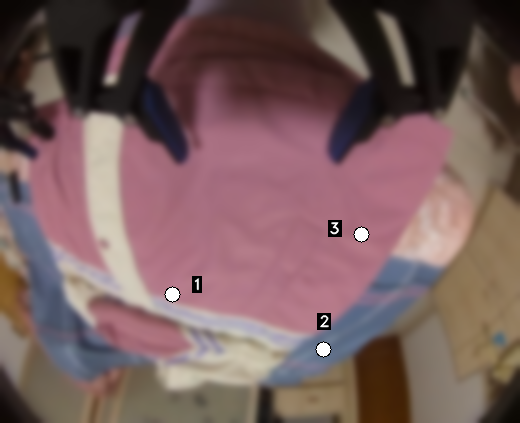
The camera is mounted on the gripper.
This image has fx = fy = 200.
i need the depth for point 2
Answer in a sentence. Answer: From the viewpoint of this photo, point 2 is 0.323 m away.
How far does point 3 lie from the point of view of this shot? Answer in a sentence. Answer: The distance from the camera to point 3 is 0.142 m.
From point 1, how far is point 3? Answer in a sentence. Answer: The Euclidean distance from point 1 to point 3 measures 0.216 m.
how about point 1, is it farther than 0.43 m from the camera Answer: No
